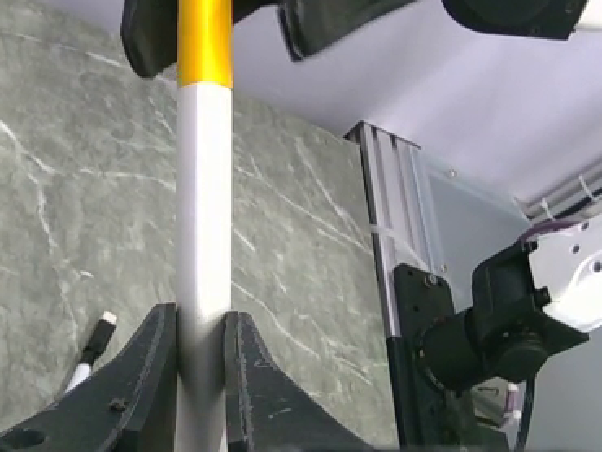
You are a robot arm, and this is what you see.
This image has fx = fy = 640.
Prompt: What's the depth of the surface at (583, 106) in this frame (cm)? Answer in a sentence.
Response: The estimated depth of the surface at (583, 106) from the camera is 76.3 centimeters.

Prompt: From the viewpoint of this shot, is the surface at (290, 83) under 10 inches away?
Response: nope

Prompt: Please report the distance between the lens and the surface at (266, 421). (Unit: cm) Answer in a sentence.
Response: The distance between the lens and the surface at (266, 421) is 8.1 centimeters.

